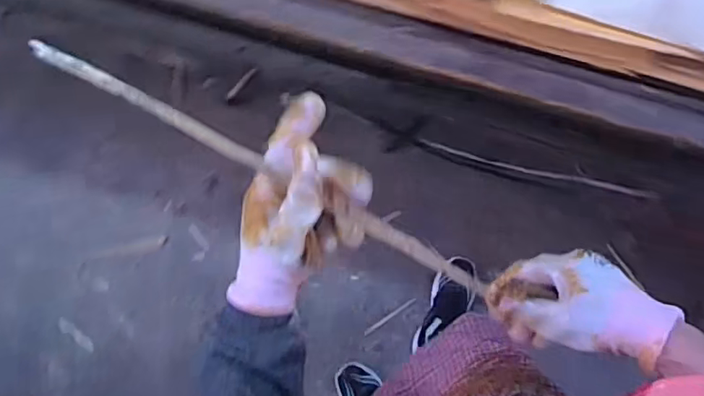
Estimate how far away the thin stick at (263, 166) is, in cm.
44.2
